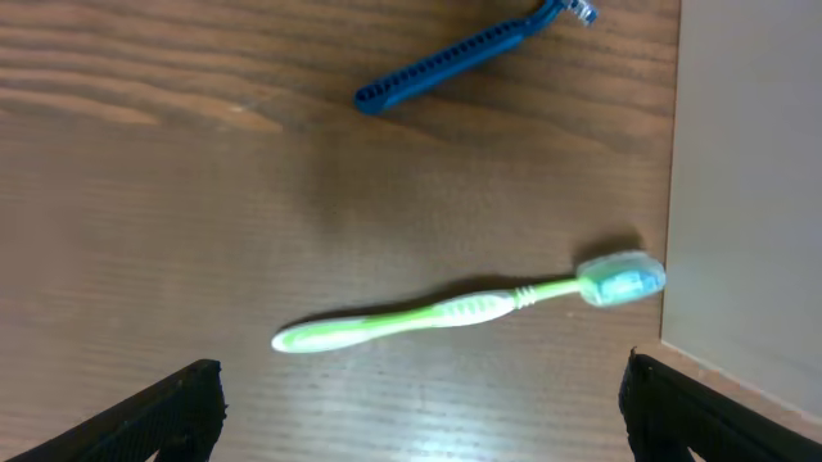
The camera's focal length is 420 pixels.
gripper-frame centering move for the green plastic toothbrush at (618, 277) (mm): 94 to the right and 30 down
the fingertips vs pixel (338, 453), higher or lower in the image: higher
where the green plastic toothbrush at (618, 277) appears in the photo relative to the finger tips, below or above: above
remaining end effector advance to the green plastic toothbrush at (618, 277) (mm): 91
